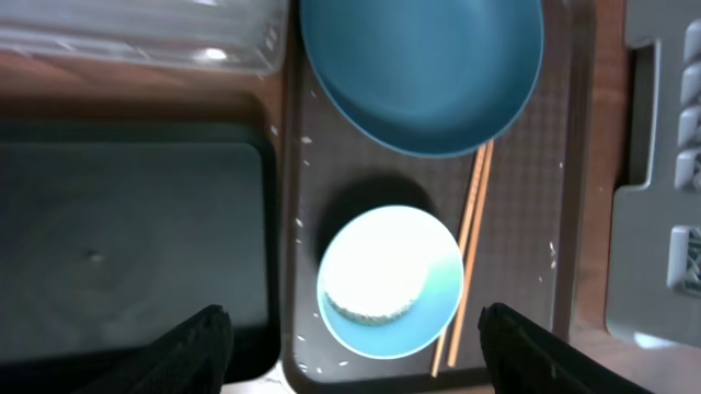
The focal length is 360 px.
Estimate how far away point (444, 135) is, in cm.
30.5
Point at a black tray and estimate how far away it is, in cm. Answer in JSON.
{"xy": [159, 186], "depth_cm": 26.9}
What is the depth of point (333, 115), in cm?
30.0
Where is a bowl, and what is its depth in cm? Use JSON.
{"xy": [395, 231], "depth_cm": 30.6}
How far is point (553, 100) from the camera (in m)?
0.358
